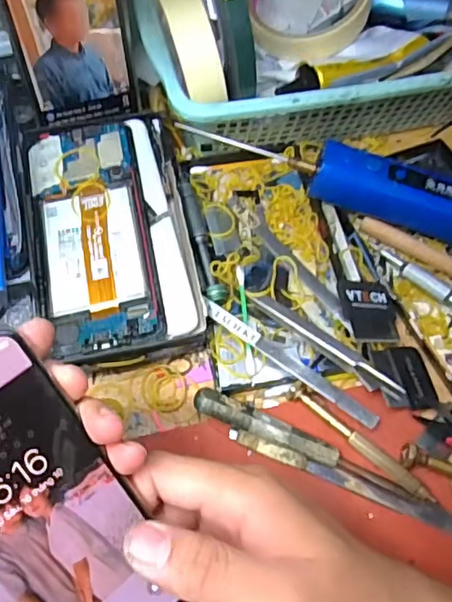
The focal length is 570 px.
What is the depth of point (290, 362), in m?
0.34
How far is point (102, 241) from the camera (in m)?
0.35
